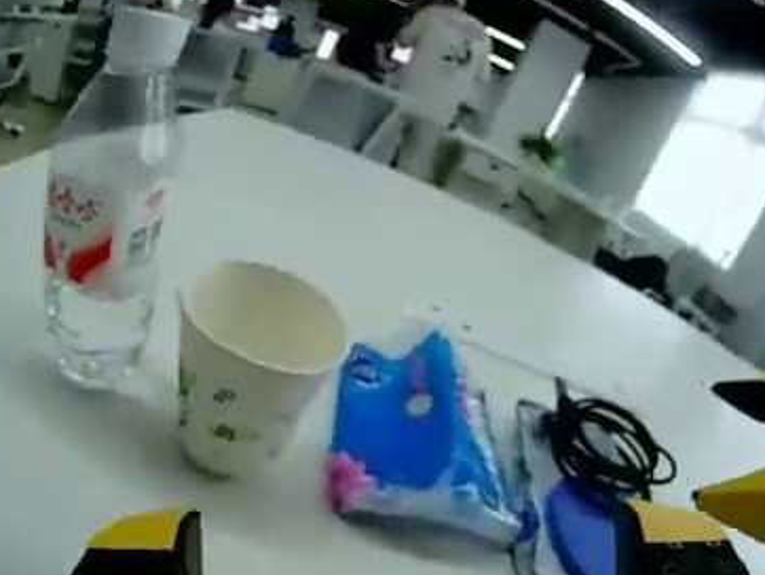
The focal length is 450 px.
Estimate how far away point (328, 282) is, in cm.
38.2
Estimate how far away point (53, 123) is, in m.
2.234
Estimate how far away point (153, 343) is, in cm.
23.5
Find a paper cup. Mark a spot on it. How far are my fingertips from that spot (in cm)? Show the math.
Where the fingertips would meet: at (387, 494), depth ≈ 12.4 cm
Paper cup: at (260, 335), depth ≈ 20.0 cm
Forward = object depth − fingertip depth = 20.0 − 12.4 = 7.6 cm
Right of the fingertips ≈ -6.0 cm
Down from the fingertips ≈ -4.4 cm
Straight-line distance = √(forward² + right² + down²) = √(7.6² + (-6.0)² + (-4.4)²) = 10.6 cm
